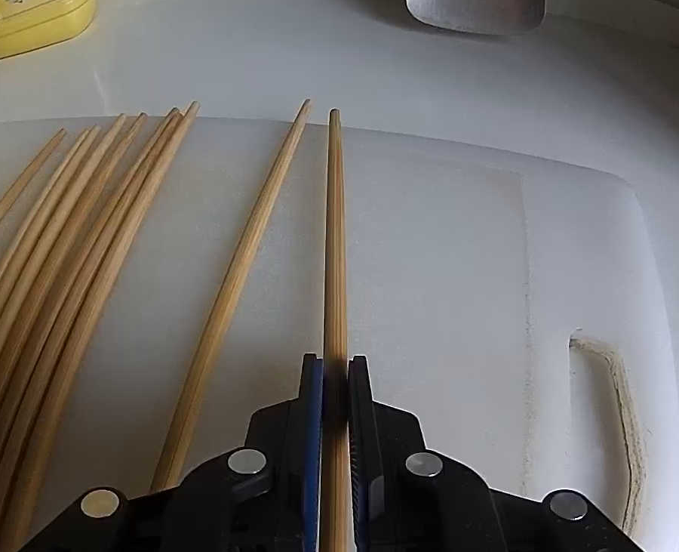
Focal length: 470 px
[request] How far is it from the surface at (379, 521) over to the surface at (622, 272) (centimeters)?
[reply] 14.4
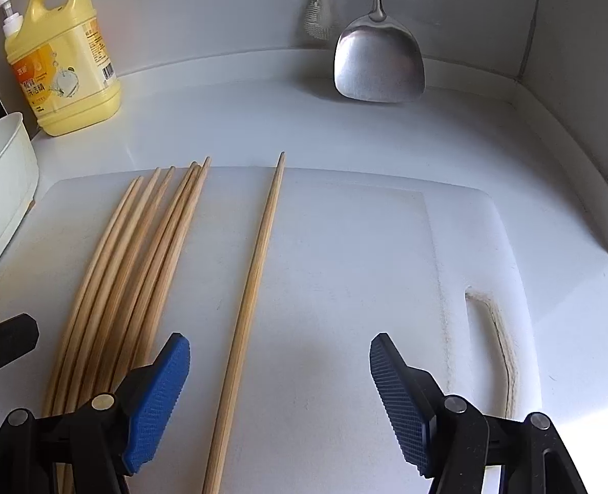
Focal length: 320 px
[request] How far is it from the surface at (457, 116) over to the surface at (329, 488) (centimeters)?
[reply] 35.3
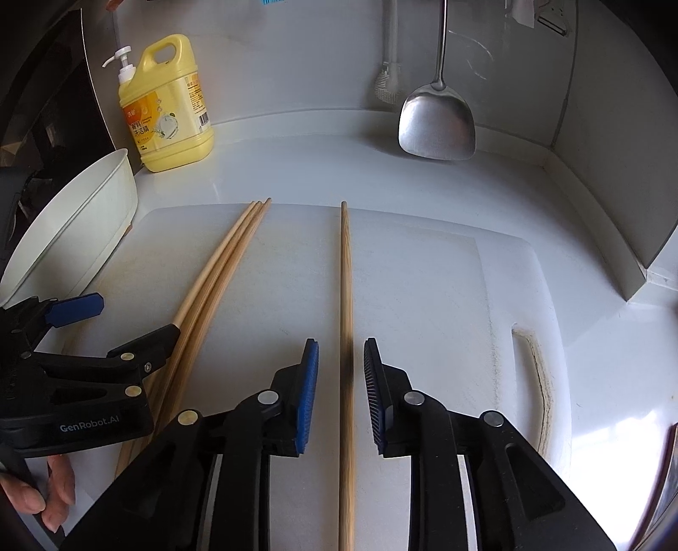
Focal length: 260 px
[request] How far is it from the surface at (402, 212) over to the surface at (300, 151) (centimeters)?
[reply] 17.6
